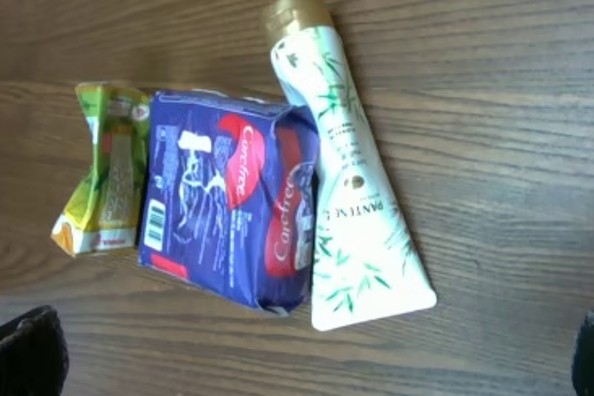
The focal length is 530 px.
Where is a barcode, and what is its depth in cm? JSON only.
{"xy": [156, 210], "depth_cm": 35.8}
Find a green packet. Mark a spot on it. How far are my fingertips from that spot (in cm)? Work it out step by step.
Where the fingertips would meet: at (315, 337), depth ≈ 9.5 cm
Green packet: at (96, 226), depth ≈ 39.8 cm
Forward = object depth − fingertip depth = 39.8 − 9.5 = 30.3 cm
Right of the fingertips ≈ -16.7 cm
Down from the fingertips ≈ 2.8 cm
Distance = √(forward² + right² + down²) = √(30.3² + (-16.7)² + 2.8²) = 34.7 cm
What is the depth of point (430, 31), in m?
0.344
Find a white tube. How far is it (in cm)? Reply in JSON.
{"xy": [370, 286], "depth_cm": 31.4}
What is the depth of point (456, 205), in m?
0.327
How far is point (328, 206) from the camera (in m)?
0.321
